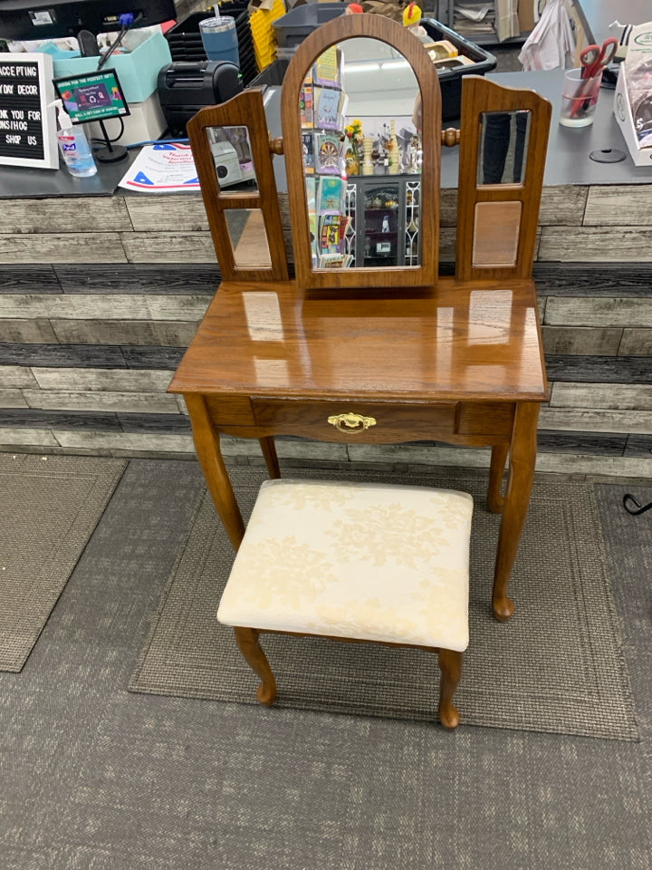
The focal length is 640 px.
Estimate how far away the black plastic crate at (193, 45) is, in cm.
184.2
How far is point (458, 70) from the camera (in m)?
1.498
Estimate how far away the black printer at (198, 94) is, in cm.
162.6
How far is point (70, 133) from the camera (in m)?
1.579
